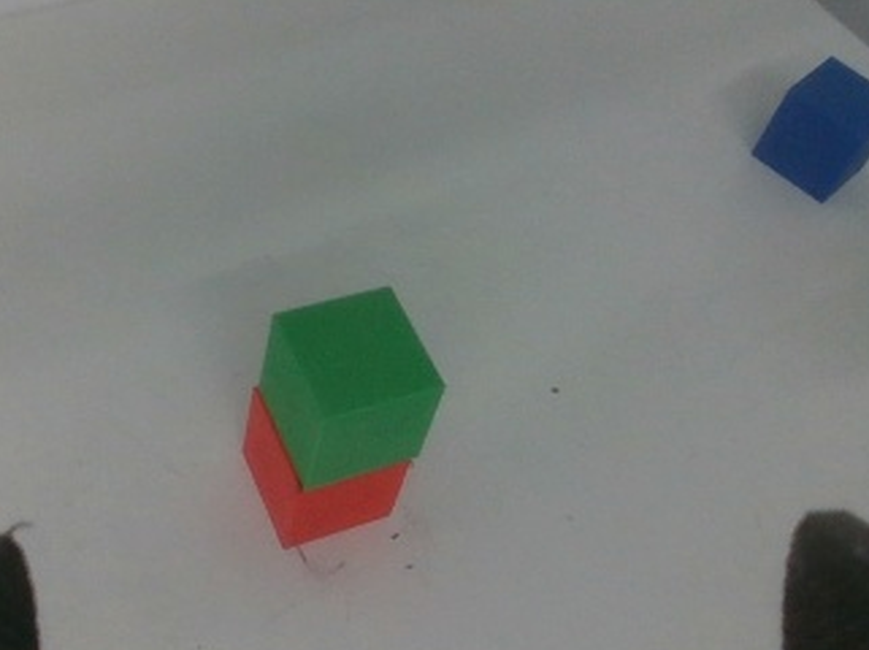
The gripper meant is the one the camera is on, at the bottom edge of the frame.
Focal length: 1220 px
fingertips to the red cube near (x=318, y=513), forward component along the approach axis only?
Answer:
33.4 cm
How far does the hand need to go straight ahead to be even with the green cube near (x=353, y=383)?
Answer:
30.7 cm
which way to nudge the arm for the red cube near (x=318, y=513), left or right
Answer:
Left
